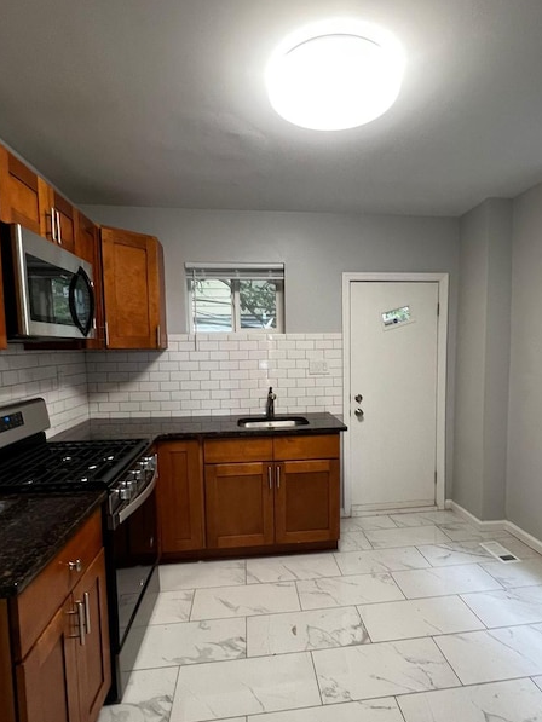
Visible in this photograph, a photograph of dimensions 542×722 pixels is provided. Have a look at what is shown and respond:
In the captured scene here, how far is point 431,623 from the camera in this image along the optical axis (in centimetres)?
196

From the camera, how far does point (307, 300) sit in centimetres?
335

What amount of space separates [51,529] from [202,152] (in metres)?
2.02

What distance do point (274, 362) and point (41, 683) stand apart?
248cm

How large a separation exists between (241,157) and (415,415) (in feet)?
7.87

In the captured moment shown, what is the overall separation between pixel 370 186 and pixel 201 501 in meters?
2.43

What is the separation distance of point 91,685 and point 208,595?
3.25 feet

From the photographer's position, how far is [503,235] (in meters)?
3.00

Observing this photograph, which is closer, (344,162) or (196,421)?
(344,162)

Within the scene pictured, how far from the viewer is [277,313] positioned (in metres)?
3.41

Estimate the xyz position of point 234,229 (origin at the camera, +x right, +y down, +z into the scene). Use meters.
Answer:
(-0.27, -1.02, 3.30)

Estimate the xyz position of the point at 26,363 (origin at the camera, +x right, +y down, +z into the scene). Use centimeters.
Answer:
(-138, 3, 241)

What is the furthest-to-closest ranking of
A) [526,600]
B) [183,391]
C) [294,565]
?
[183,391]
[294,565]
[526,600]

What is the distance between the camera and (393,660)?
1.73m

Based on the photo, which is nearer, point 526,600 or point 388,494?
point 526,600

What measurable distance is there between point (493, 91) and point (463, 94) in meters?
0.12

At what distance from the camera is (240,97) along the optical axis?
1.84m

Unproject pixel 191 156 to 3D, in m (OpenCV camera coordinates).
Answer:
(-0.44, -1.15, 2.41)

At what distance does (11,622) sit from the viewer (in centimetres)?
99

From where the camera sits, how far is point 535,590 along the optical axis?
86.6 inches

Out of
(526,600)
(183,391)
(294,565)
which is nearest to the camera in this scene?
(526,600)

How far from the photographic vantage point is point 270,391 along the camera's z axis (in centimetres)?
326

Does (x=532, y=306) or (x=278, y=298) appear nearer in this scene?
(x=532, y=306)
